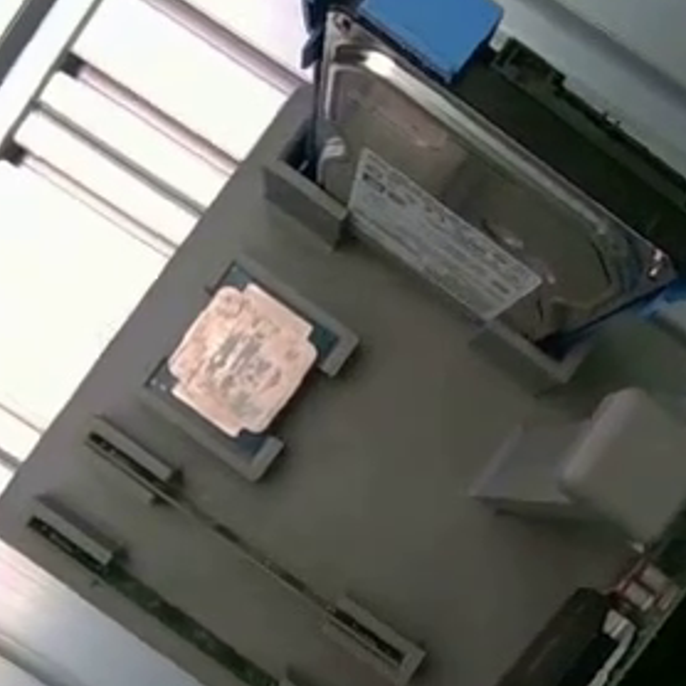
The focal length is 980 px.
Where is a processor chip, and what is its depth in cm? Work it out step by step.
Pixel: (247, 354)
Opposite edges: (202, 418), (281, 305)
Apparent size = √((281 - 202)² + (418 - 305)²) = 138 px
Real size ≈ 5.0 cm
Distance from the camera = focal length · real size / apparent size = 980 · 5.0 / 138 = 35.5 cm
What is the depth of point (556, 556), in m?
0.365
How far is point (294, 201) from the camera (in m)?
0.342
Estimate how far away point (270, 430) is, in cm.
35.9
